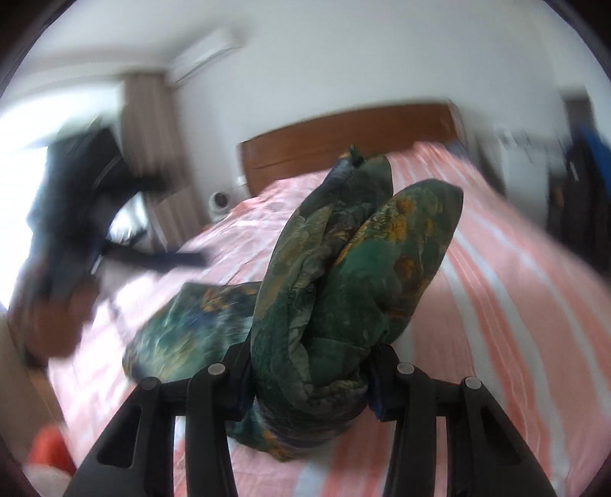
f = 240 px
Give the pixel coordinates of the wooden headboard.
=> 344,138
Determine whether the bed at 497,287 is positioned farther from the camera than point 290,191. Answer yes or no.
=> No.
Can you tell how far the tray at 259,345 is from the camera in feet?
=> This photo doesn't show any tray.
